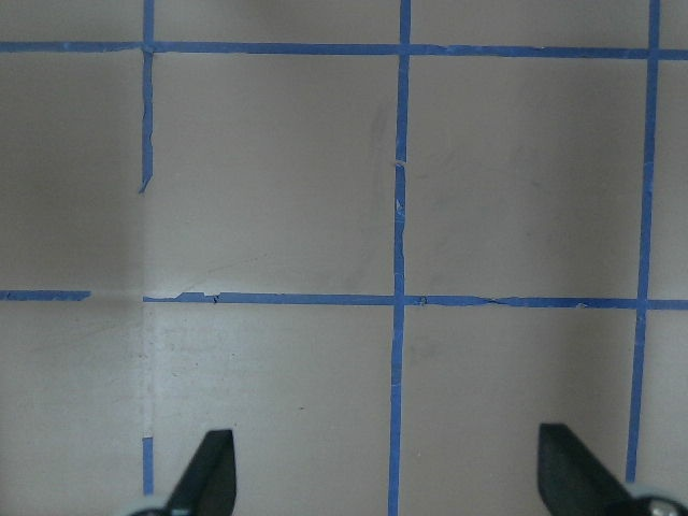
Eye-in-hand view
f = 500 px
Give me the depth of the spot at pixel 220,129. Use inches. Round it. approximately 19 inches
Next, the distance between the spot at pixel 481,483 and the spot at pixel 220,129. Use inches. Round it. approximately 17 inches
How far back from the lens is the spot at pixel 10,271 in inches? Round it. approximately 19 inches
